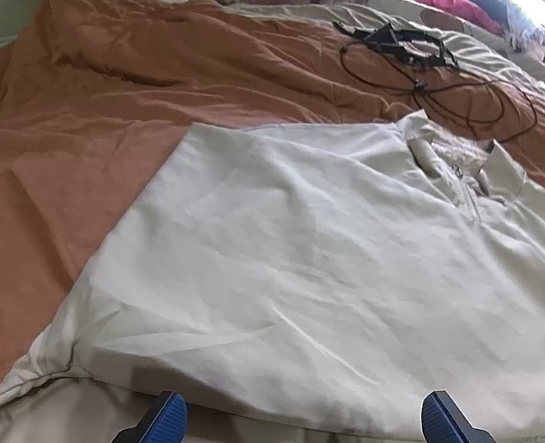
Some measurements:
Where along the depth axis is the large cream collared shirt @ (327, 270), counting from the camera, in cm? 23.2
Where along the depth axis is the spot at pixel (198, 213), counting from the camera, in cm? 25.8
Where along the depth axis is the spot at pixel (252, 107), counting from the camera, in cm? 44.7
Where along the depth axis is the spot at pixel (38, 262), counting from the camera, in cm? 22.0
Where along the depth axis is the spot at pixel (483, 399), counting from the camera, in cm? 16.3
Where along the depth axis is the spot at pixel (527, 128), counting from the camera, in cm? 49.7
